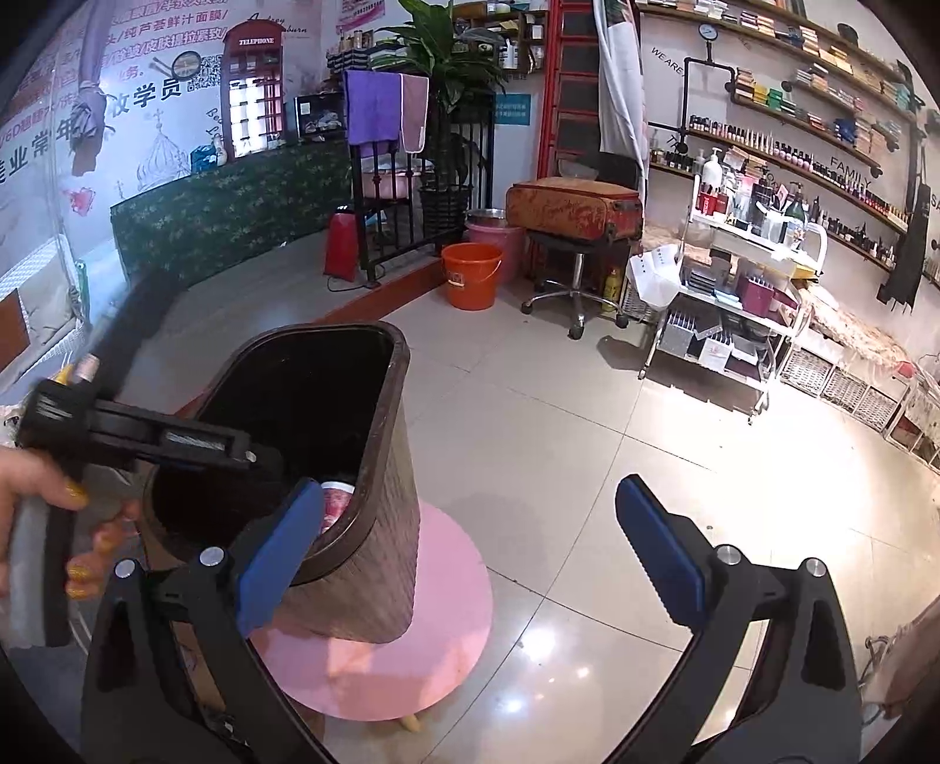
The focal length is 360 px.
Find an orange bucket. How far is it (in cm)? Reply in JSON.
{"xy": [471, 264], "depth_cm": 150.3}
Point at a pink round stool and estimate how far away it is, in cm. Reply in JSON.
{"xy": [338, 677], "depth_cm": 31.4}
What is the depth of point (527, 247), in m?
1.90
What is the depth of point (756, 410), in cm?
108.0
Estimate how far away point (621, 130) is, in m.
1.22
